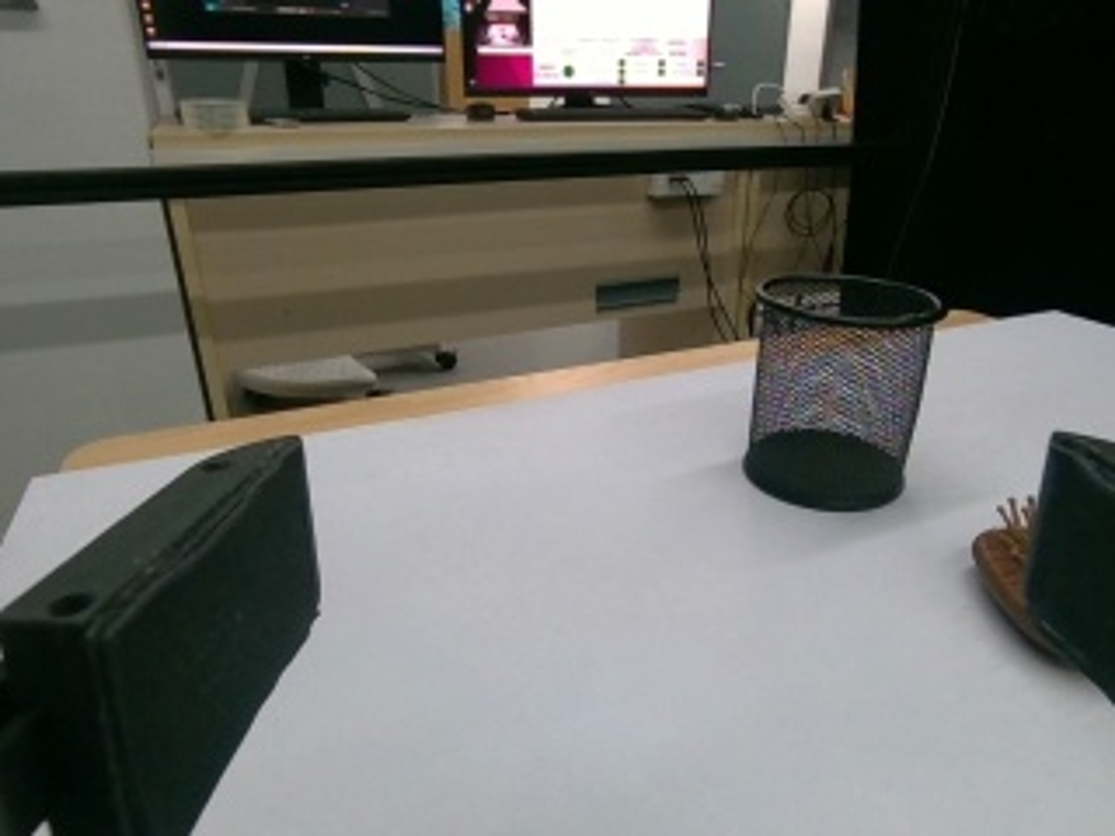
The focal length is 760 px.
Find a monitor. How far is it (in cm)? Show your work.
Location: (576, 50)
Endpoints: (465, 53), (709, 53)
Span in the image = 709 - 465 = 244 px
Actual span ≈ 59.0 cm
Depth = focal length × actual span / span in the image = 760 × 59.0 / 244 = 183.8 cm
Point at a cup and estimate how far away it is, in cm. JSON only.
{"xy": [844, 325], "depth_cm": 33.4}
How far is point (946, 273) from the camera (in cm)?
154.9
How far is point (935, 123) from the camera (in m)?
1.408
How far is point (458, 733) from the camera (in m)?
0.243
